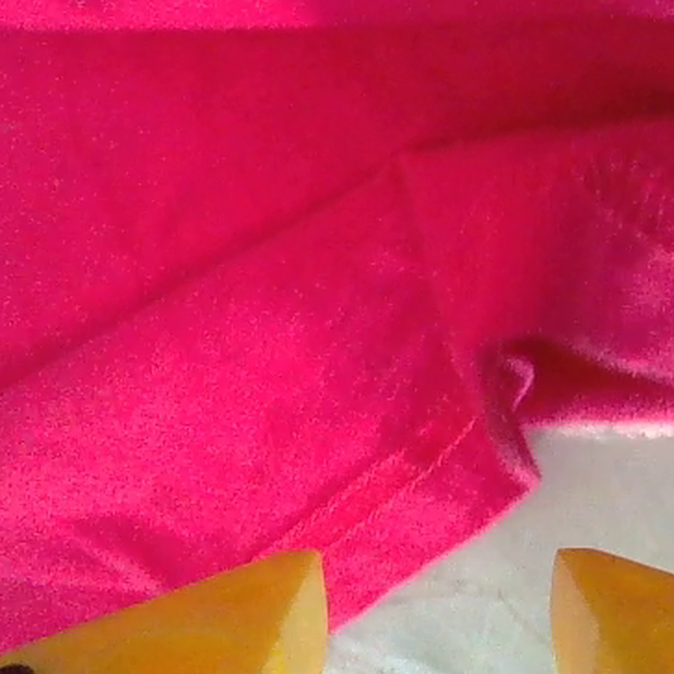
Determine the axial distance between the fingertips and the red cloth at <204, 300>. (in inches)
The red cloth at <204, 300>: 1.9in.
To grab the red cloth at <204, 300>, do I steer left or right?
Confirmed: left.
